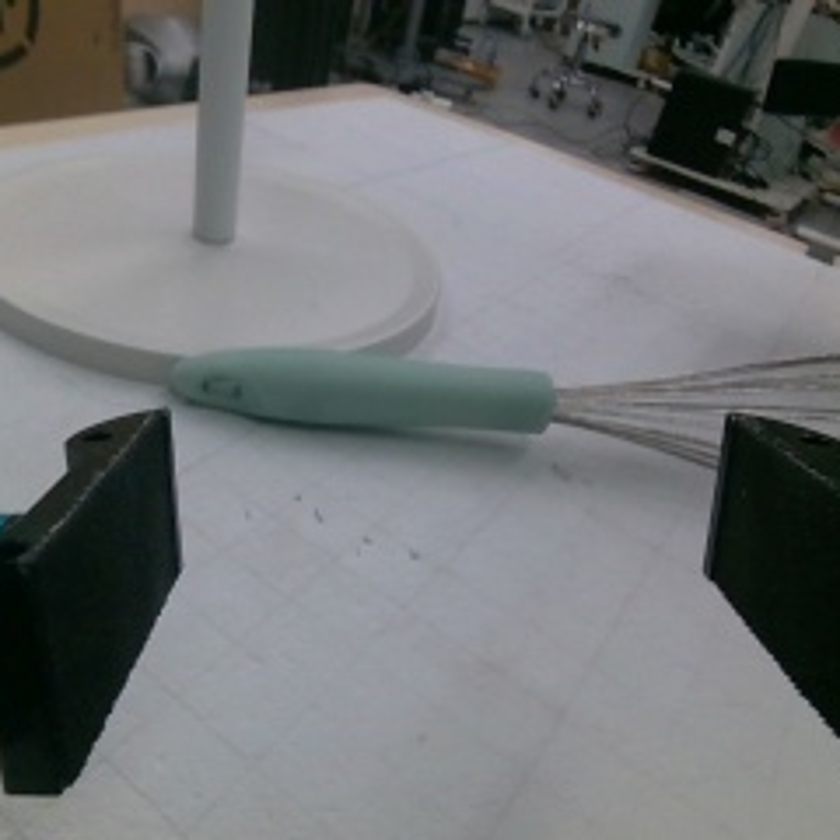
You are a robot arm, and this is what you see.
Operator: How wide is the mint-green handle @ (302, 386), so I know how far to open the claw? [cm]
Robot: 2.3
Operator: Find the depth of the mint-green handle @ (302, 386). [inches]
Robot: 9.8
